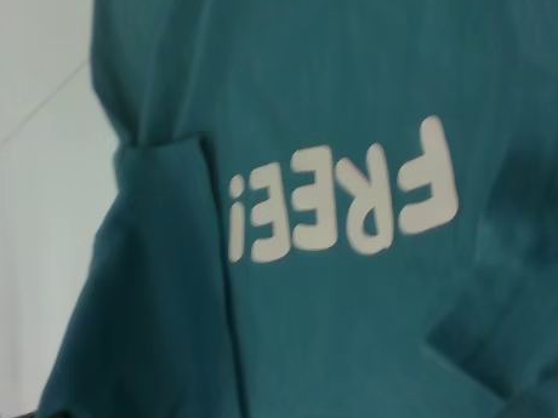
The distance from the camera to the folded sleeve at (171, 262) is 497 mm.
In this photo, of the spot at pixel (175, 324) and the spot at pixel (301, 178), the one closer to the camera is the spot at pixel (301, 178).
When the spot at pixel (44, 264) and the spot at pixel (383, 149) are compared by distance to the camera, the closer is the spot at pixel (383, 149).
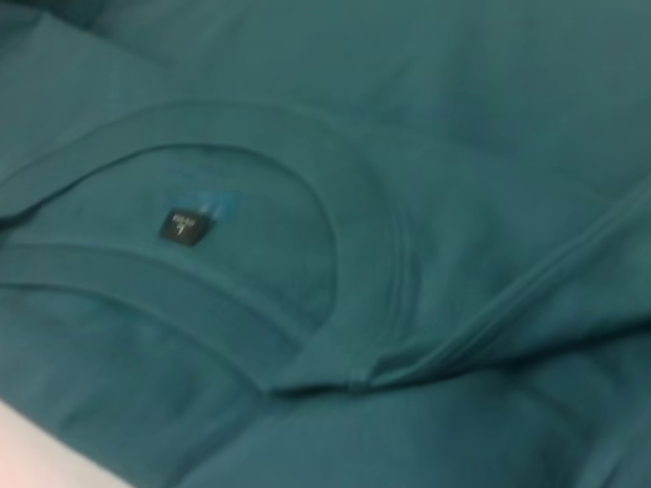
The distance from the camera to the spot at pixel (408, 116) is 317 mm.
